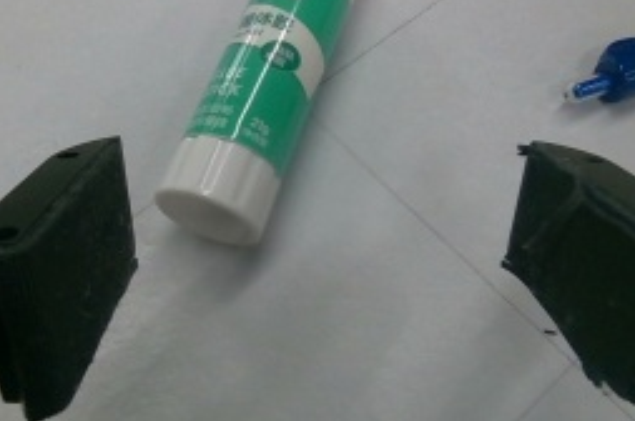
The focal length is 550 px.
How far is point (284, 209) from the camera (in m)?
0.135
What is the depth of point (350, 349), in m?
0.120
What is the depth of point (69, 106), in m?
0.151
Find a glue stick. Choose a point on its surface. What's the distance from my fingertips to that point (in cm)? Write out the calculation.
Where the fingertips would meet: pixel (310, 202), depth ≈ 10.8 cm
Glue stick: pixel (217, 194), depth ≈ 11.2 cm
Forward = object depth − fingertip depth = 11.2 − 10.8 = 0.4 cm
Right of the fingertips ≈ -1.9 cm
Down from the fingertips ≈ -0.2 cm
Distance = √(forward² + right² + down²) = √(0.4² + (-1.9)² + (-0.2)²) = 2.0 cm
